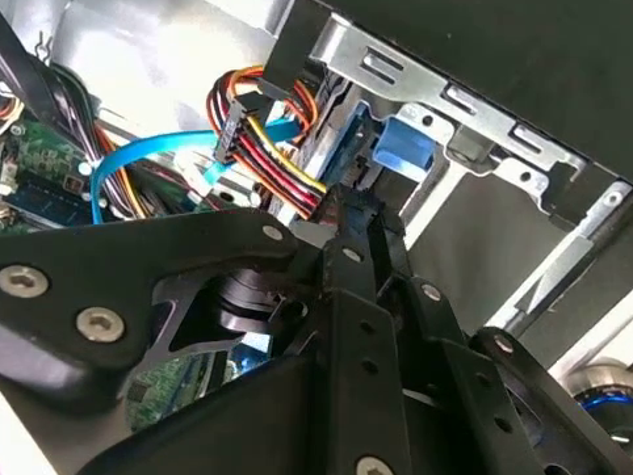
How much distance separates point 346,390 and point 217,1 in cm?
9.9

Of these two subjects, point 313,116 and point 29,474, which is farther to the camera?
point 313,116

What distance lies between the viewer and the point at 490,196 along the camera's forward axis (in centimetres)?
26.1

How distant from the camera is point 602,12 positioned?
0.120 metres

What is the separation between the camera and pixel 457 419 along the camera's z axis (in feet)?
0.280

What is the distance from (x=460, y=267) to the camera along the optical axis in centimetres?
26.2

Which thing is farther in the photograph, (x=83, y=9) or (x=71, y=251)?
(x=83, y=9)

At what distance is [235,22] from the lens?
0.289 meters

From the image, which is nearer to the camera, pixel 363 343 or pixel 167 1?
pixel 363 343

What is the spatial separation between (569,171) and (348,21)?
7.5 centimetres

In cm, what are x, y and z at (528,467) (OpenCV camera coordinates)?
(3.2, 3.4, 7.6)

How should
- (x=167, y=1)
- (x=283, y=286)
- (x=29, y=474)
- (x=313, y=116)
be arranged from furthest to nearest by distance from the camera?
(x=167, y=1)
(x=313, y=116)
(x=283, y=286)
(x=29, y=474)

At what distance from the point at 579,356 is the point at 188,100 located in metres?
0.346

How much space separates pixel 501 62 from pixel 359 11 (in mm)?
36

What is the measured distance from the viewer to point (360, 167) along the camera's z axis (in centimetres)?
16.6

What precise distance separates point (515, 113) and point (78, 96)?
19.5 centimetres

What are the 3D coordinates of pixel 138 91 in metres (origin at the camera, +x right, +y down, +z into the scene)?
(-0.105, -0.086, 0.311)

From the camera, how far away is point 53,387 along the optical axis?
0.065 m

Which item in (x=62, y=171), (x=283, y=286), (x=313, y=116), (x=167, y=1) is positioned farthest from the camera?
(x=62, y=171)

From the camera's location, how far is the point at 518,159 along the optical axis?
0.508 ft

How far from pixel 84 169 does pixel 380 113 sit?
220 millimetres

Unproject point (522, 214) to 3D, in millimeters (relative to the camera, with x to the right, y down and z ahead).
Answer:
(88, -10, 223)

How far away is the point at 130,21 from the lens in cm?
29.0
